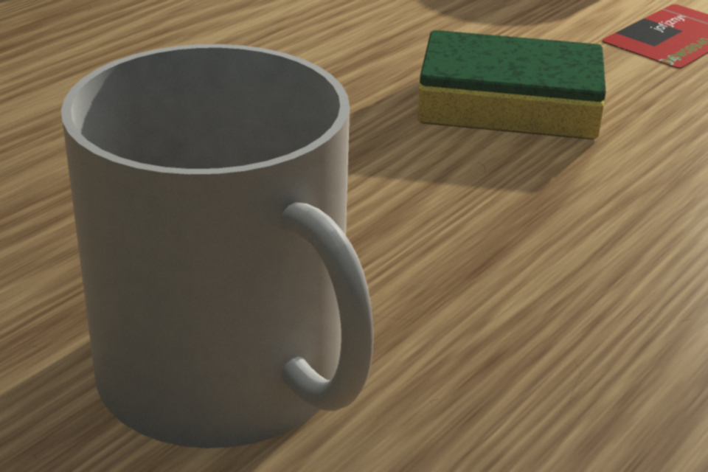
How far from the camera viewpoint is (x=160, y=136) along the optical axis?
41.5 cm

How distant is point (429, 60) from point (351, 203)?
108mm

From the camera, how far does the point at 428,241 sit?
1.635 feet

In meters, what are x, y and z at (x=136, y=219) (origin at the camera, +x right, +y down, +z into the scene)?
(-0.065, -0.005, 0.341)

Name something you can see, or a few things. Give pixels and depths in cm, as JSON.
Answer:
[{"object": "card", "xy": [666, 36], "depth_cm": 69.2}]

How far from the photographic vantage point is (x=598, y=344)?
0.441 meters

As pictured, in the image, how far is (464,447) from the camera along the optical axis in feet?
1.285

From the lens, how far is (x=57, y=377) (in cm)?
41.6

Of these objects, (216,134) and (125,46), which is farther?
(125,46)

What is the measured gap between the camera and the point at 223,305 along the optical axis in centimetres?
35.5

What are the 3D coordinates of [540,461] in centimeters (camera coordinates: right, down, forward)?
(6.3, 7.7, 38.7)

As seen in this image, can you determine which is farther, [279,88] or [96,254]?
[279,88]

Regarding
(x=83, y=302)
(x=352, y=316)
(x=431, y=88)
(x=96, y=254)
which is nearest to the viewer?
(x=352, y=316)

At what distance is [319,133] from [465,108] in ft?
0.641

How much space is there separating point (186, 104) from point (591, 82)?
242mm

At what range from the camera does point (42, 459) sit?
38.1cm

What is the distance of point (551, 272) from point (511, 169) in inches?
3.39

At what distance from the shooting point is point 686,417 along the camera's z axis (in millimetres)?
407
